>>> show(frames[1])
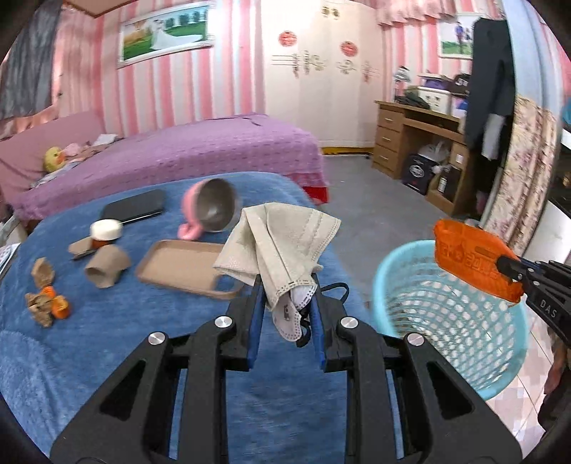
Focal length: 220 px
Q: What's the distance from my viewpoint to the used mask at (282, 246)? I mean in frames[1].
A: about 0.12m
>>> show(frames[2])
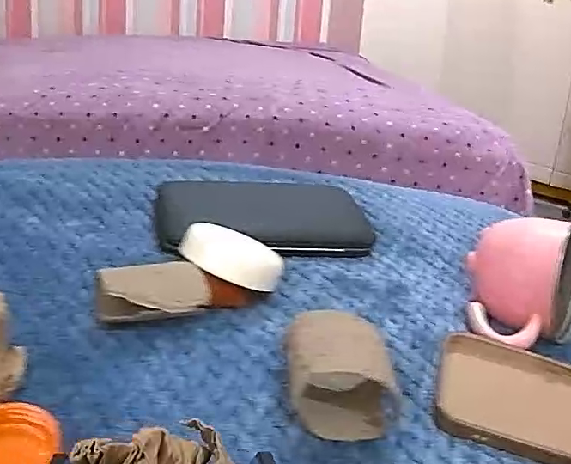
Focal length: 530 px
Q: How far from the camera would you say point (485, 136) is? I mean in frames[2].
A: about 1.10m
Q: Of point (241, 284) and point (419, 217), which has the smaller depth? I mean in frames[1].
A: point (241, 284)
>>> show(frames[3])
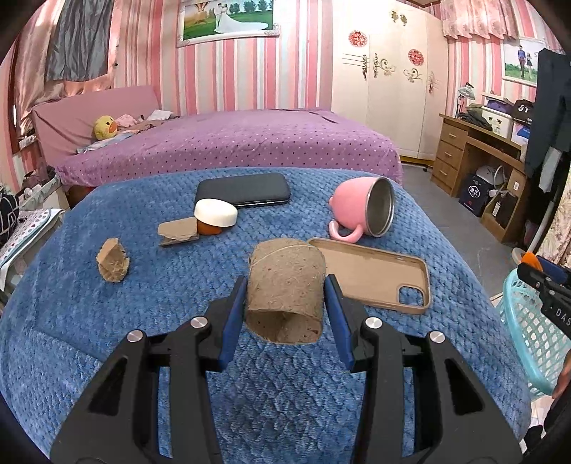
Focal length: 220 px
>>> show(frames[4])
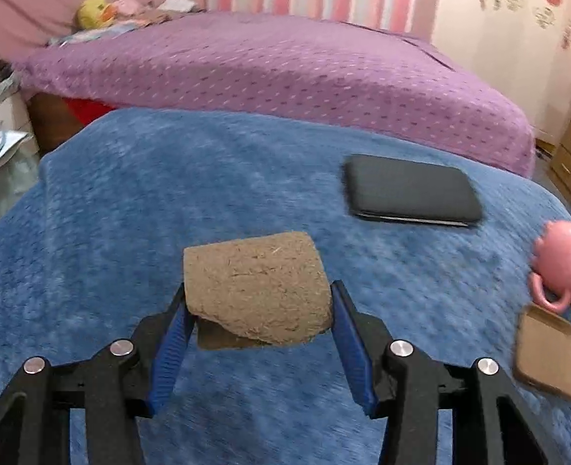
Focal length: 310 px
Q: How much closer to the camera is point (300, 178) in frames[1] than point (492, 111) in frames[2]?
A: 1.42m
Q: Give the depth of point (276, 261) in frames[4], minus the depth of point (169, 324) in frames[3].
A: -0.06m
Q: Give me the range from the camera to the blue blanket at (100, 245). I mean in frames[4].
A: about 0.22m
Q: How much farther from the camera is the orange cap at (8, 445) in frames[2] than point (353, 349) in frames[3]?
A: 0.11m
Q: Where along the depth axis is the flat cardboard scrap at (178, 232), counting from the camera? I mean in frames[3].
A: about 0.25m
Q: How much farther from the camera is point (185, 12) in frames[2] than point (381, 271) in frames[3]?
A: 2.48m
